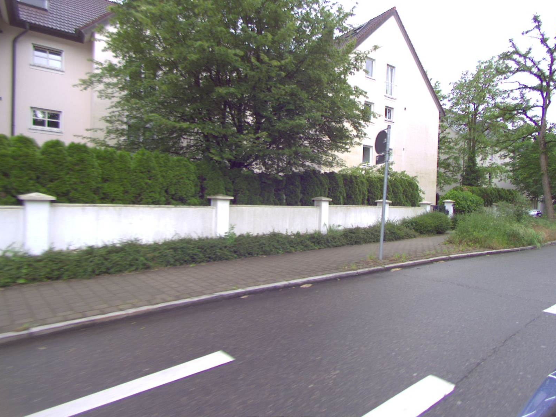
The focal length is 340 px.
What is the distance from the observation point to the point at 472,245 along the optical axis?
35.8ft

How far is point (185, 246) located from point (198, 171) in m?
2.43

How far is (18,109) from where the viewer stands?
14.9 m

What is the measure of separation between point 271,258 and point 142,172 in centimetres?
354

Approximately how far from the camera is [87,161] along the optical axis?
715 cm

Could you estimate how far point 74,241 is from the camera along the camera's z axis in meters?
6.77

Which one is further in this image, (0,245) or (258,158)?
(258,158)

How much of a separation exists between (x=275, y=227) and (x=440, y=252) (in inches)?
184

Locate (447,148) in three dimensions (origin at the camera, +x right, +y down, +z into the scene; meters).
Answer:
(16.96, -5.77, 34.25)

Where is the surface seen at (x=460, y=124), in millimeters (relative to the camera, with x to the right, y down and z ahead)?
(17642, -7791, 32997)

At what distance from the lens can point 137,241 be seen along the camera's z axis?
7.17 m

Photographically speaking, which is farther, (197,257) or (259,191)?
(259,191)

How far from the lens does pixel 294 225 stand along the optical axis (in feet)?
35.2

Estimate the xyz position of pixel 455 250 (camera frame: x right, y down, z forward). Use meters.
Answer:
(5.10, 1.16, 9.84)

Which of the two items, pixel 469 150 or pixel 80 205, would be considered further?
pixel 469 150

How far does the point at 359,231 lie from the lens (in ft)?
38.7

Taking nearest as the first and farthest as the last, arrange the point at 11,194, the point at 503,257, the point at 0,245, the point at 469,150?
the point at 0,245
the point at 11,194
the point at 503,257
the point at 469,150

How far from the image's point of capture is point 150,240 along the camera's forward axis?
7.75 metres

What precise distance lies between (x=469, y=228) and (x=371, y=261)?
575 cm

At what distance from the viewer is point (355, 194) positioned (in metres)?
13.2

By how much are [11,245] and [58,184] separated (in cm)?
133

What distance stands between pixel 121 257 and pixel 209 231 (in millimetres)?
2464

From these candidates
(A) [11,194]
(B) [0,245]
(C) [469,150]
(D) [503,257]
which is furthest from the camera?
(C) [469,150]
